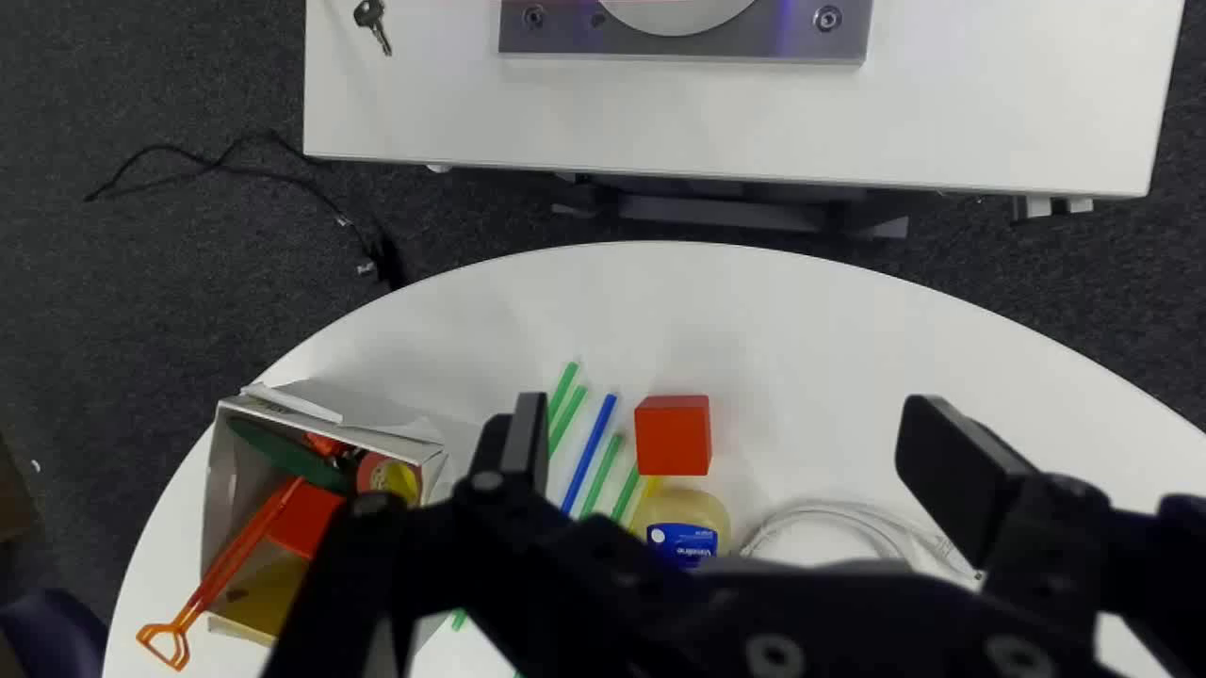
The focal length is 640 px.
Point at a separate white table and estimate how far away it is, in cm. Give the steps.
Position in the image: (753, 121)
Opposite edges: (304, 98), (1165, 98)
Span in pixels = 1165 - 304 = 861 px
Physical span ≈ 62.8 cm
Depth = focal length × physical span / span in pixels = 640 × 62.8 / 861 = 46.7 cm
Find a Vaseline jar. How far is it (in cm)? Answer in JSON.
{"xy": [682, 534], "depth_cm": 46.7}
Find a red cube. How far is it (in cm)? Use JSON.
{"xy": [674, 438], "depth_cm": 45.4}
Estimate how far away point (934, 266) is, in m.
1.129
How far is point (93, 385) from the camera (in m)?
1.608
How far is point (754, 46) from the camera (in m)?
0.460
